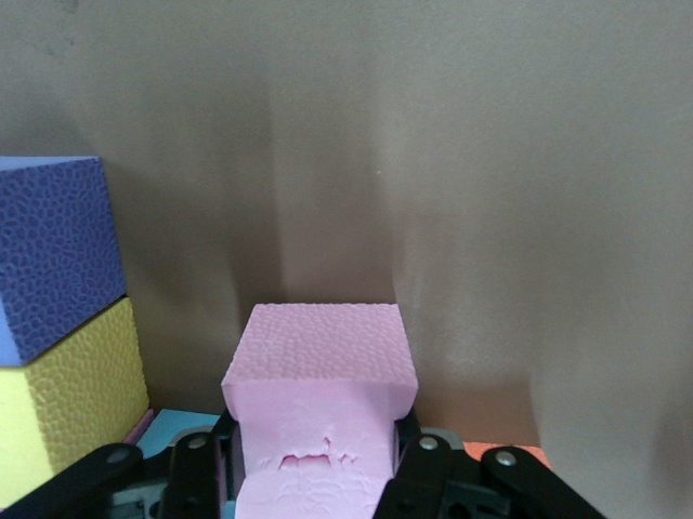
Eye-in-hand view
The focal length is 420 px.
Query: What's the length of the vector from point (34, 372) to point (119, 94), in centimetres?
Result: ~10.5 centimetres
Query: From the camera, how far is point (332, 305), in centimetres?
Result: The depth is 18.2 centimetres.
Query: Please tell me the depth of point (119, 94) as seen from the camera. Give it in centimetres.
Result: Approximately 16.0 centimetres.
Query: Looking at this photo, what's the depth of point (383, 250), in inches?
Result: Roughly 6.8 inches.
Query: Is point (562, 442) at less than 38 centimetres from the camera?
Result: Yes
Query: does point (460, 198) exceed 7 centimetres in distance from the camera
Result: Yes
